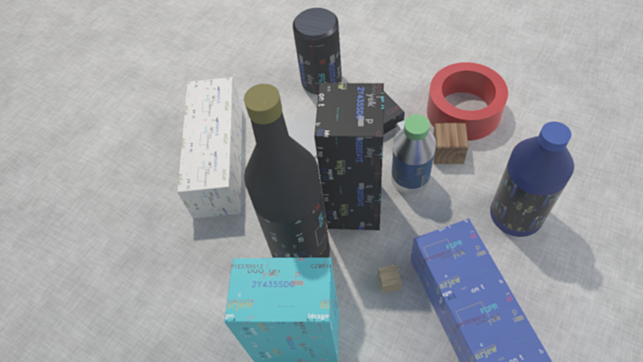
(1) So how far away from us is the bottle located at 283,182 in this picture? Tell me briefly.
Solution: Depth: 0.496m.
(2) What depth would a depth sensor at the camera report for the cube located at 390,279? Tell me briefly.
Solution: 0.633m from the camera.
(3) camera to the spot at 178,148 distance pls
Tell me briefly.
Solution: Approximately 0.795m.
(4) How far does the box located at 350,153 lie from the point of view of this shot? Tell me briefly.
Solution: 0.550m or so.
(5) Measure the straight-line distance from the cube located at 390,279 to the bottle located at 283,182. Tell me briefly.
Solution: Best guess: 0.215m.
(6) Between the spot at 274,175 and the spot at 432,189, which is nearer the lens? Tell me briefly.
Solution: Going with the spot at 274,175.
